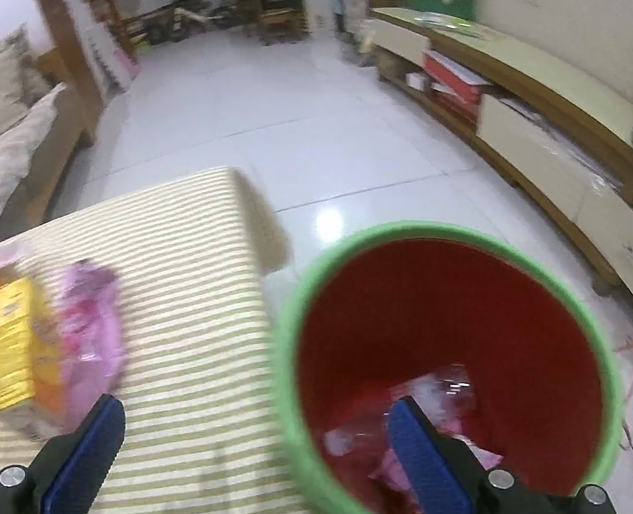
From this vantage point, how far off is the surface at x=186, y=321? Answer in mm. 278 millimeters.
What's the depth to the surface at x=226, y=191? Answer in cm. 39.9 centimeters.
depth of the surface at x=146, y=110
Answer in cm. 191.6 centimeters.
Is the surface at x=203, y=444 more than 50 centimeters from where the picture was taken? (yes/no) No.
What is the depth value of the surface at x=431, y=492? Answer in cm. 7.8 centimeters.
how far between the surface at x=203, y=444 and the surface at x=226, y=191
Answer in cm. 27.1 centimeters.
